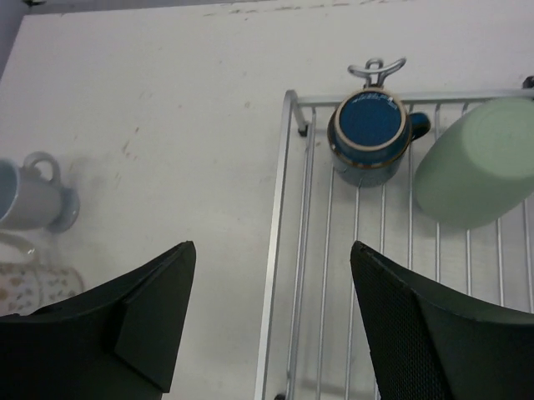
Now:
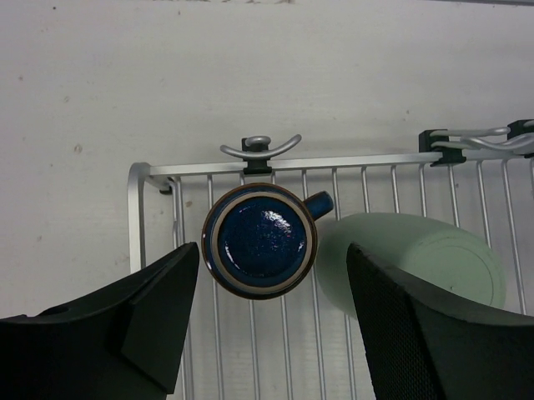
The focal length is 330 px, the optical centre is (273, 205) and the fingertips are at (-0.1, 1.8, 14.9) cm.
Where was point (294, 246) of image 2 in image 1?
[391, 123]
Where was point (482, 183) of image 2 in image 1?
out of view
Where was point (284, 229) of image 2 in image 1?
[386, 112]
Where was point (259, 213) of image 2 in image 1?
[368, 102]
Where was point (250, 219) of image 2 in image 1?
[362, 105]
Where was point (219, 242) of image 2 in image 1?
[339, 119]
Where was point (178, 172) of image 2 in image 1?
[317, 102]
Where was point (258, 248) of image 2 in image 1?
[365, 123]
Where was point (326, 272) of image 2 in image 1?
[423, 187]
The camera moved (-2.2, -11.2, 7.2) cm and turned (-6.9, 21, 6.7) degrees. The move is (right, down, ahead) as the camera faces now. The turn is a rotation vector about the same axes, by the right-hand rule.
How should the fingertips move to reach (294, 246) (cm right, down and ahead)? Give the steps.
Same point in image 1: (391, 123)
Lens distortion: small
With the camera's turn undone = (391, 123) rotated by (6.9, -21, -6.7) degrees = (255, 79)
Disparity in y = 79 - 246 = -167 px
Pixels from centre = 79 - 205 = -126 px
Depth = (focal length × move down - pixels from centre × move ahead) / disparity = (330 × (-11.2) - (-126) × 7.2) / (-167) = (-3696 - (-907.2)) / (-167) = -2788.8 / (-167) = 16.7 cm
Right of the camera = (x - centre x) × depth / focal length = (294 - 273) × 16.7 / 330 = 1.1 cm
Down from the camera = (y - centre y) × depth / focal length = (246 - 205) × 16.7 / 330 = 2.1 cm
From the fingertips = (right, down, depth) - fingertips = (1.1, 2.1, 16.7) - (-0.1, 1.8, 14.9) = (1.2, 0.3, 1.8) cm
Would closing now pinch that exact spot? maybe
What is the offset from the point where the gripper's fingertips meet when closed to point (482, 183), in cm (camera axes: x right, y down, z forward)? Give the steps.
Same point in image 1: out of view, so can't triangulate
Depth ≈ 28.2 cm
Right of the camera ≈ 18.1 cm
Down from the camera ≈ -1.9 cm
From the fingertips = (right, down, depth) - fingertips = (18.1, -1.9, 28.2) - (-0.1, 1.8, 14.9) = (18.2, -3.7, 13.3) cm
Would closing now pinch that exact spot? no
